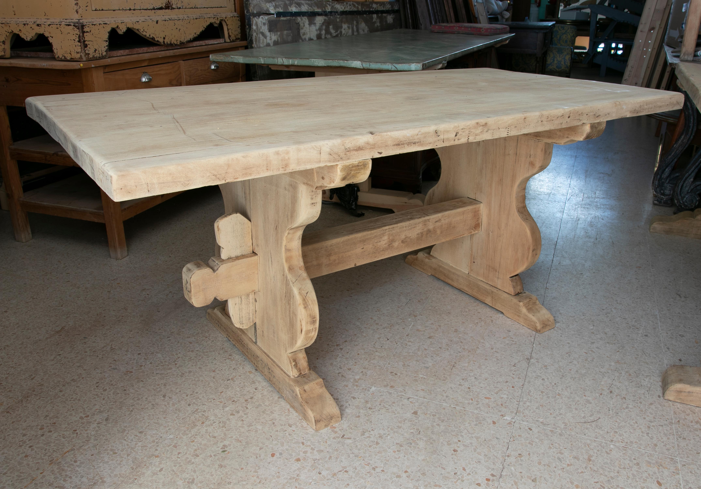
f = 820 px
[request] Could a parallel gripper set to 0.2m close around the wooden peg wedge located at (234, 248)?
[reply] yes
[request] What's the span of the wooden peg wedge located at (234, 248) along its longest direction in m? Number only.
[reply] 0.34
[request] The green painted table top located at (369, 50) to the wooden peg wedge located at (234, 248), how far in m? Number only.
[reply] 1.66
